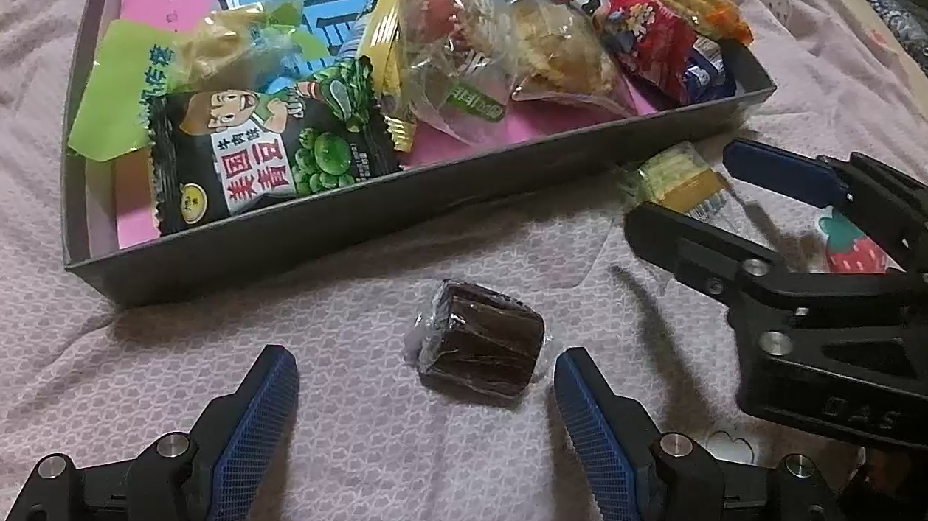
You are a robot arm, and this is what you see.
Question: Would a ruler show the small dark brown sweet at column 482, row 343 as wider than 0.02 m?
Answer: Yes.

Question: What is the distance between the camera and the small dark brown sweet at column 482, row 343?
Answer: 0.115 m.

